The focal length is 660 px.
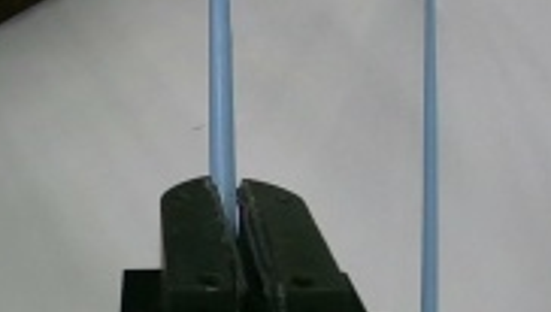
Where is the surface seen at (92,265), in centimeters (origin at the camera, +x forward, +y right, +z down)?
(29.5, -8.5, 5.1)

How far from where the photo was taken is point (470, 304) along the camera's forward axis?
10.51 inches

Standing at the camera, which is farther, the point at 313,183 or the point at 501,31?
the point at 501,31

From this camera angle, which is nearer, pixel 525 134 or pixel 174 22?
pixel 525 134

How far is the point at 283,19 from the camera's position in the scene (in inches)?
14.14

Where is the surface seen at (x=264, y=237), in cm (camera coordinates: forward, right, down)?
(9.2, -0.2, 1.1)

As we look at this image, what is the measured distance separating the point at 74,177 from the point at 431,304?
0.177 m

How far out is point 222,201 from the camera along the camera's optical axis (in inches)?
4.53

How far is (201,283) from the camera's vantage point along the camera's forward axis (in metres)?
0.081

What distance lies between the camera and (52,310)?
0.936 feet

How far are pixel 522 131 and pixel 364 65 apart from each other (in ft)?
0.254

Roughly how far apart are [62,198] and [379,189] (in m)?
0.152

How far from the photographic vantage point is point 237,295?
0.080 metres

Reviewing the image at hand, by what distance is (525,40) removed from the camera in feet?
1.083

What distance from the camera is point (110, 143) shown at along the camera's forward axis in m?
0.331

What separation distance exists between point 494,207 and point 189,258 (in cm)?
22.5

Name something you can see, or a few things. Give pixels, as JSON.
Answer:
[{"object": "wire", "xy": [222, 71]}]
